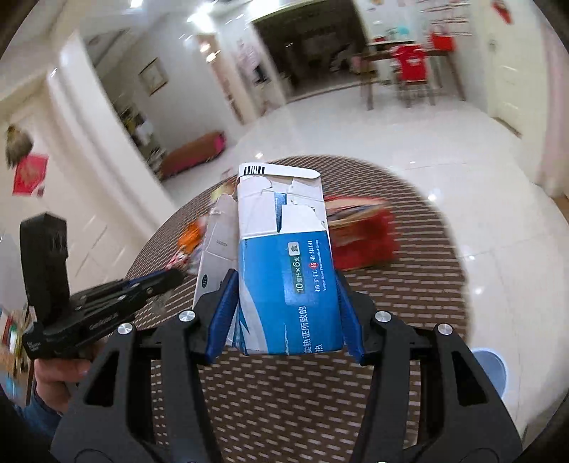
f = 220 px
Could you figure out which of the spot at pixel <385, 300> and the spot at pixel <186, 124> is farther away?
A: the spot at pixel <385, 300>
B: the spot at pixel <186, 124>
B
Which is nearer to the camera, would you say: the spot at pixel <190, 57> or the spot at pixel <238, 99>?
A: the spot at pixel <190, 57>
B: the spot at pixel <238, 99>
A
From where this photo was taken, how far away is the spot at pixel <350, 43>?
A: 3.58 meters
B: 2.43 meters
A
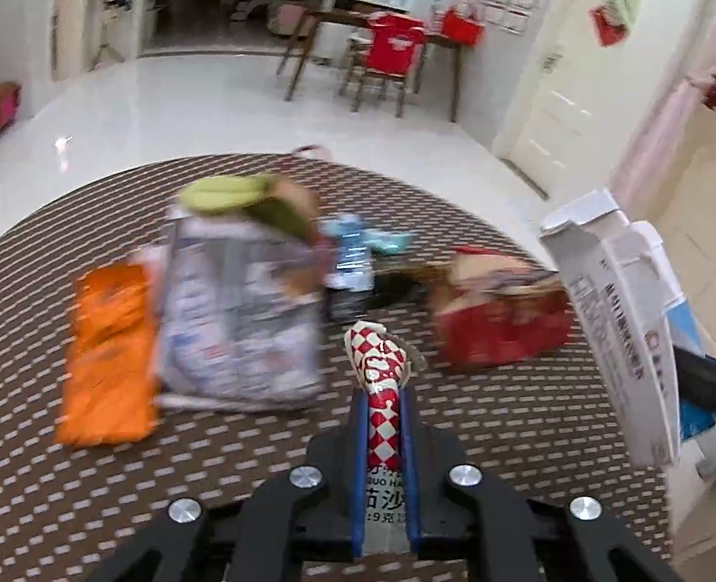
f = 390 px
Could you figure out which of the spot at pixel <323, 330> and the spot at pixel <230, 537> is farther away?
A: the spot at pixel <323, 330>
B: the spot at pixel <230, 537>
A
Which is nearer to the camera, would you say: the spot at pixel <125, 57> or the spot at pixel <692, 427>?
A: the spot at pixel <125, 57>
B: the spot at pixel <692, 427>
B
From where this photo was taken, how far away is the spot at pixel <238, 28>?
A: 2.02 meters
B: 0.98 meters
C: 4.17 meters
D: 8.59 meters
C
